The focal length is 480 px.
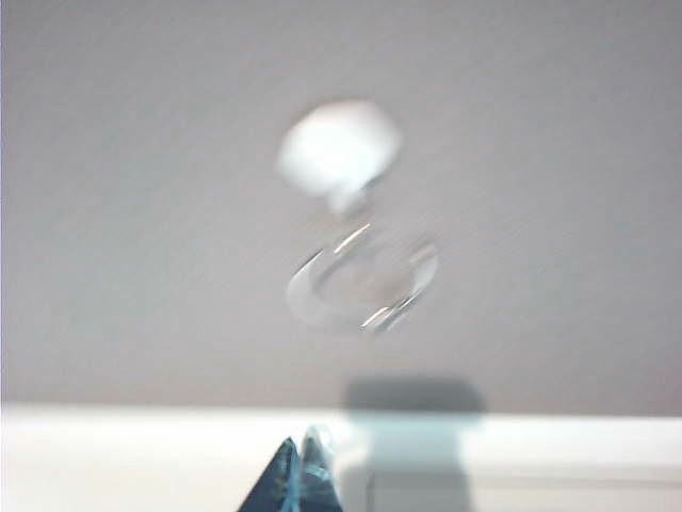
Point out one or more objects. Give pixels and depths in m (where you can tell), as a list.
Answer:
- hoop [363,280]
- white hook [339,147]: 0.160 m

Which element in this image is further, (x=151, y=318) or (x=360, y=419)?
(x=360, y=419)

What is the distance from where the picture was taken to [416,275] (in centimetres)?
21.2

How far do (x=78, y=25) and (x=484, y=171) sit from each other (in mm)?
129

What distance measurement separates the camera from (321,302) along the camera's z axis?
0.23 metres

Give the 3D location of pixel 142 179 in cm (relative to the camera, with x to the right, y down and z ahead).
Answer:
(-7.3, -2.7, 17.3)

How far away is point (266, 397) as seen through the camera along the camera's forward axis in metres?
0.32

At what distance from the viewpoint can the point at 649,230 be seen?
7.44 inches

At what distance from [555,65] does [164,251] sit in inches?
6.26

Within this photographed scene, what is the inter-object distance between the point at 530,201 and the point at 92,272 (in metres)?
0.18

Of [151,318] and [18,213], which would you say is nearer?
[18,213]

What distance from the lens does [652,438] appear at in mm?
346

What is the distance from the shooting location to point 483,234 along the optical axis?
19.2cm

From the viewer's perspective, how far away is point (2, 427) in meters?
0.36

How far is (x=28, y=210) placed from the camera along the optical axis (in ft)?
0.61

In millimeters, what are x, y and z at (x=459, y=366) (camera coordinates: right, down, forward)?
(64, 63, 274)

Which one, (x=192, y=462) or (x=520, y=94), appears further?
(x=192, y=462)

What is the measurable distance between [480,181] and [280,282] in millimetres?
98
